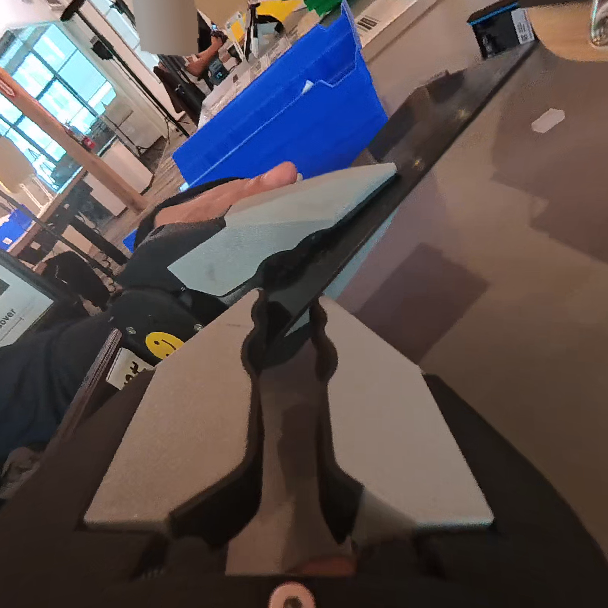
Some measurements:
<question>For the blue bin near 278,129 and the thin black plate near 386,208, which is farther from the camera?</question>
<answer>The blue bin.</answer>
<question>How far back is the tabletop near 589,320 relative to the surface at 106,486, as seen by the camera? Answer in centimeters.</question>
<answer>12.0 centimetres.</answer>
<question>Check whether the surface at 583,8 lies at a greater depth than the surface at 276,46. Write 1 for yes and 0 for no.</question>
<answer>0</answer>
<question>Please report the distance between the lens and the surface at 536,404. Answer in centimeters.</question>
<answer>17.5 centimetres.</answer>
